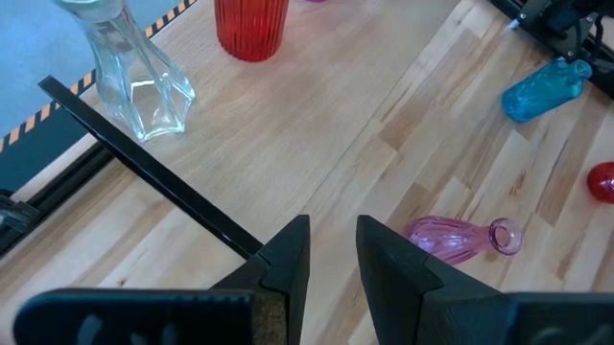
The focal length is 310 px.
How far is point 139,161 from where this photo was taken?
21.3 cm

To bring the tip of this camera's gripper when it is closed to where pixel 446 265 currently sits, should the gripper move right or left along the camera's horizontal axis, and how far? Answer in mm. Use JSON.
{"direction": "right", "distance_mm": 21}

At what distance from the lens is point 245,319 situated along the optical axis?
0.118ft

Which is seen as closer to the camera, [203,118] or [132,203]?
[203,118]

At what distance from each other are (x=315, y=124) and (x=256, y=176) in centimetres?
7.2

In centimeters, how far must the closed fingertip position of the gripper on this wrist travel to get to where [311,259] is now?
29.7

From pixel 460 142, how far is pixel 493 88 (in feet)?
0.430

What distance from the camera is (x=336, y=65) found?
0.985ft

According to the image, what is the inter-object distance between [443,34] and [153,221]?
1.774ft

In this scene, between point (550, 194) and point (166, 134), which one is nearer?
point (166, 134)

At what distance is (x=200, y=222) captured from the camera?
37.2 cm

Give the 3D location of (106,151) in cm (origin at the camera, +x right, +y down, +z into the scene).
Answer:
(-23.9, -2.7, 36.3)

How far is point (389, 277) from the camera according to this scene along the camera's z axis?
0.251 ft

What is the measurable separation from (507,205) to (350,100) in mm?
338

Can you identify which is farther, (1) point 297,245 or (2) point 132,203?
(2) point 132,203

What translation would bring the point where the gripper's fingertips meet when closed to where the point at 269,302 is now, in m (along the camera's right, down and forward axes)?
(-0.015, -0.002, -0.068)

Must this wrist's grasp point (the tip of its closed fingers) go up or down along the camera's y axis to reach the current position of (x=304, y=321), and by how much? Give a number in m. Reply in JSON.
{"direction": "down", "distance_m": 0.157}

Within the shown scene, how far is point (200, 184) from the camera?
24.6cm

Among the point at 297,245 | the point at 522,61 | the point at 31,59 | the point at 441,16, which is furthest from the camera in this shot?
the point at 31,59

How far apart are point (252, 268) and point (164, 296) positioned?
0.032 meters

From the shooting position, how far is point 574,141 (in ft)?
1.736

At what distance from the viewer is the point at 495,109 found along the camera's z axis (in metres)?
0.513

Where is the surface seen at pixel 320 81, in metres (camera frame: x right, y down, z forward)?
(0.011, -0.088, 0.292)

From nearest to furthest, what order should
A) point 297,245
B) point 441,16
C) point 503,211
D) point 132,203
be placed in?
point 297,245, point 441,16, point 132,203, point 503,211

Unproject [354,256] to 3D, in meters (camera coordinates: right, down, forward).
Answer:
(0.059, 0.106, 0.405)

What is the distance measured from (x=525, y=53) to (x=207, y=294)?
705mm

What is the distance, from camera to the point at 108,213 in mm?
359
